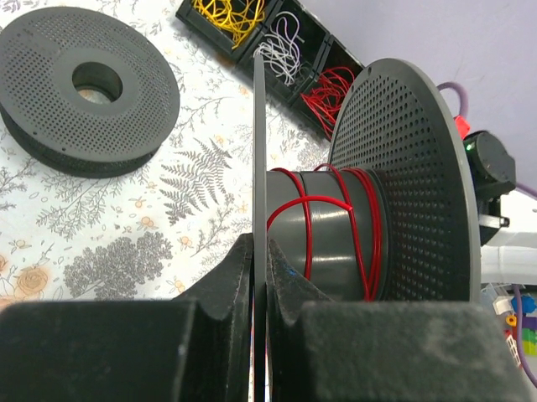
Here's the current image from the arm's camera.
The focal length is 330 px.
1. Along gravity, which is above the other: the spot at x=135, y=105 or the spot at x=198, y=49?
The one that's higher is the spot at x=135, y=105.
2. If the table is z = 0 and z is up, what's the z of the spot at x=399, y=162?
Measured up from the table, the spot at x=399, y=162 is at 36.9 cm.
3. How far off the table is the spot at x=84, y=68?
Relative to the table, the height of the spot at x=84, y=68 is 5.7 cm.
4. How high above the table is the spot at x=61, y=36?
Measured up from the table, the spot at x=61, y=36 is at 6.6 cm.
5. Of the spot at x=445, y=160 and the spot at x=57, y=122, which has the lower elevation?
Of the spot at x=445, y=160 and the spot at x=57, y=122, the spot at x=57, y=122 is lower.
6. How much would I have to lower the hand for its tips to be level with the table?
To bring its tips level with the table, the hand must descend 32.0 cm.
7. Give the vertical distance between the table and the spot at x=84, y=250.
Relative to the table, the height of the spot at x=84, y=250 is 0.0 cm.
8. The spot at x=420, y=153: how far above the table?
The spot at x=420, y=153 is 38.2 cm above the table.
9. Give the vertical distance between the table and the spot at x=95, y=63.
Relative to the table, the height of the spot at x=95, y=63 is 6.2 cm.
